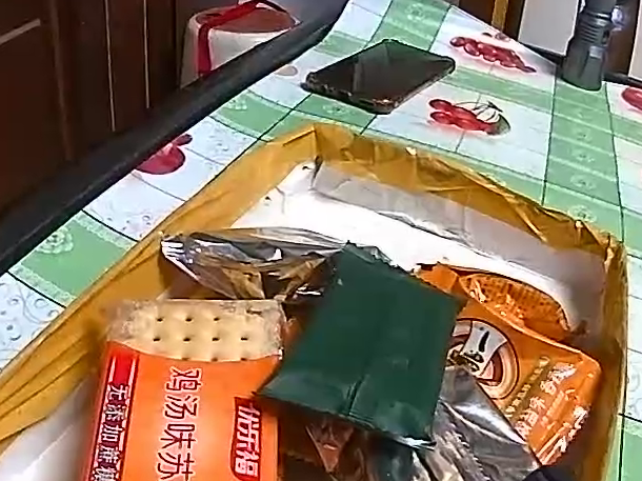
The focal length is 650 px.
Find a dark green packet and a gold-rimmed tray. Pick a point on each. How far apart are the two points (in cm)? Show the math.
Dark green packet: pixel (367, 351), depth ≈ 19.8 cm
Gold-rimmed tray: pixel (601, 434), depth ≈ 20.0 cm
Difference across the image ≈ 9.4 cm
Depth difference = 20.0 - 19.8 = 0.2 cm
Straight-line distance = √(difference across the image² + depth difference²) = √(9.4² + 0.2²) = 9.4 cm
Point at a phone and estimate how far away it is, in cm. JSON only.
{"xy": [379, 72], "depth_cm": 52.8}
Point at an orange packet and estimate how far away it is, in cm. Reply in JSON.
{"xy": [526, 359], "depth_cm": 23.6}
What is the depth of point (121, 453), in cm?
17.6
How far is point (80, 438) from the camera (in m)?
0.230
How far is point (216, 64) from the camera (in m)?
1.342
